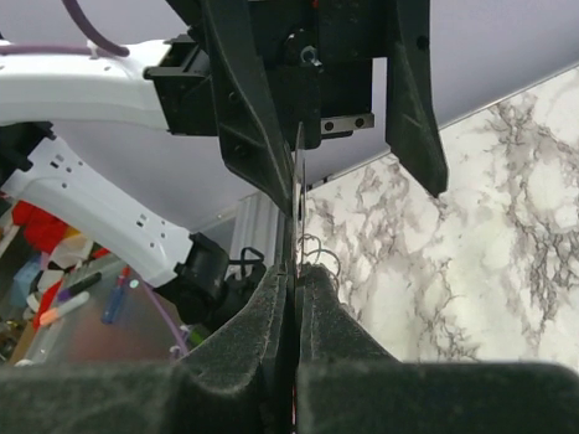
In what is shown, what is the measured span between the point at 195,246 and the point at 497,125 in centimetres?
43.4

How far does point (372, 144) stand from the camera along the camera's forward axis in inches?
31.60

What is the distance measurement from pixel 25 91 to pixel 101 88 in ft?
0.223

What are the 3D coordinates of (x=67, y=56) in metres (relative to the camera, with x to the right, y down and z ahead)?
(-0.178, -0.130, 0.401)

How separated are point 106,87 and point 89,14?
37.6 centimetres

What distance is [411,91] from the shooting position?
0.802ft

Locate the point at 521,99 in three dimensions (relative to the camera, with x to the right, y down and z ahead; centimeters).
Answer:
(32.5, -16.4, 65.6)

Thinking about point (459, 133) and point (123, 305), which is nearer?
point (459, 133)

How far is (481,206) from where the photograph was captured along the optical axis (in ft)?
1.870

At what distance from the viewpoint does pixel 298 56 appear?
265 mm

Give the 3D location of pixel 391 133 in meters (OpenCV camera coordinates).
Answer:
(0.058, -0.048, 0.273)

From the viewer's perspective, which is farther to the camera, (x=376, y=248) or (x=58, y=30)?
(x=58, y=30)

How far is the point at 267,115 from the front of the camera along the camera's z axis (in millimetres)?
227

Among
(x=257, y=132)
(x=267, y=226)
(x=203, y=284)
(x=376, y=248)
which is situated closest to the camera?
(x=257, y=132)

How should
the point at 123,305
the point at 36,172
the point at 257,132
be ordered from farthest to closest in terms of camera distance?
the point at 123,305 > the point at 36,172 > the point at 257,132

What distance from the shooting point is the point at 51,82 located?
394 mm

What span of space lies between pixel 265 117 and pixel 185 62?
0.176 m

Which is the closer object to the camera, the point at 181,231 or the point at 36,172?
the point at 36,172

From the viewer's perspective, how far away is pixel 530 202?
0.532 m

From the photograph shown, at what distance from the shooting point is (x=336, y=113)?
0.966 ft

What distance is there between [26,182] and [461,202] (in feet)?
1.575

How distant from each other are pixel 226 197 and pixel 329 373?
34.93 inches

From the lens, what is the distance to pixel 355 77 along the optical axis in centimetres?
28.4
